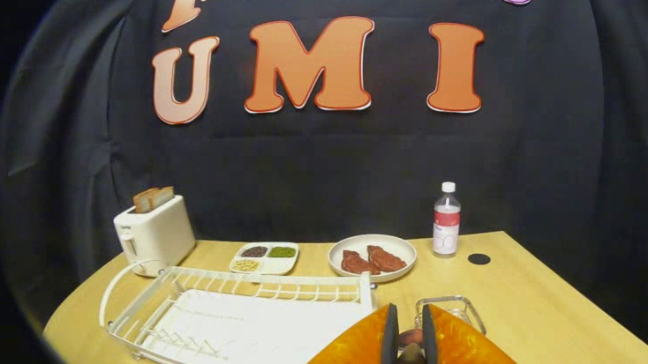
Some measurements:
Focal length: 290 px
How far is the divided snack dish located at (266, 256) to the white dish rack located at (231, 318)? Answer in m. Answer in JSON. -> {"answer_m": 0.228}
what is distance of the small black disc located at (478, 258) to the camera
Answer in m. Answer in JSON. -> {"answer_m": 0.545}
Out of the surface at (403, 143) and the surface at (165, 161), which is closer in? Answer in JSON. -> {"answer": "surface at (403, 143)"}
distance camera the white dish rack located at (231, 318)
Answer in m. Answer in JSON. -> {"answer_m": 0.429}
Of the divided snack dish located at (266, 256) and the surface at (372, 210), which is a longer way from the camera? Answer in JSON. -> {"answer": "surface at (372, 210)"}
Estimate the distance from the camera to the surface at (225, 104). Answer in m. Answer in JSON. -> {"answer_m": 0.777}
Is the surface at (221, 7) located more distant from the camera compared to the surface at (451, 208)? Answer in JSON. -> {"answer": true}
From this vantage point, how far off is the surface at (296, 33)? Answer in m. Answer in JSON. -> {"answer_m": 0.696}
